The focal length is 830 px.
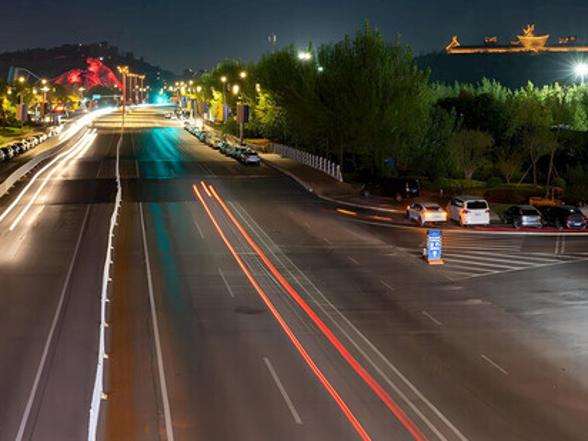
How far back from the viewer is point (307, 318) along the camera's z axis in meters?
26.5

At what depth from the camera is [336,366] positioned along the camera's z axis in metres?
21.6

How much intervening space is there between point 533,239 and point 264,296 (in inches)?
779

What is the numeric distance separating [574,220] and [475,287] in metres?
18.1

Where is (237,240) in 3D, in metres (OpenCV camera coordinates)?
(-2.82, 0.98, 40.84)

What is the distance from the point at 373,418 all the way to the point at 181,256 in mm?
19739

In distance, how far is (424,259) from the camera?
37487 millimetres

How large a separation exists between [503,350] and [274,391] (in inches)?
298

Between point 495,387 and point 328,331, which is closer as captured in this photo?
point 495,387

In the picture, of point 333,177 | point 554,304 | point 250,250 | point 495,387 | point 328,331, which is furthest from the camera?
point 333,177

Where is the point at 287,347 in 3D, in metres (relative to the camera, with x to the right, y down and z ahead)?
(-0.24, 3.48, 23.14)

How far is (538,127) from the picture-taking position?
229 feet

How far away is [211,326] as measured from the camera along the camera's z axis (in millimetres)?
25105

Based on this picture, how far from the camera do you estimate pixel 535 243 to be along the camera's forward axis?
43009mm

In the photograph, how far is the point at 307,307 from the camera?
28.1 meters

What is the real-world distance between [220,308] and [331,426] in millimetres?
10533

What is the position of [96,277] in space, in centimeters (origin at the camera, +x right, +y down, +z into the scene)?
(-764, 224, 3133)

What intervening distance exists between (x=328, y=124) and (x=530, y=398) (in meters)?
53.3

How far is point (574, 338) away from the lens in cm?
2553

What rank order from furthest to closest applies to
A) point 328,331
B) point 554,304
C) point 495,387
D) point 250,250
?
point 250,250, point 554,304, point 328,331, point 495,387

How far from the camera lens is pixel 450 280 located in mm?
33193

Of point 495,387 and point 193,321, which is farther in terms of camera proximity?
point 193,321

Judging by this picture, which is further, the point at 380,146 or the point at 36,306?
the point at 380,146
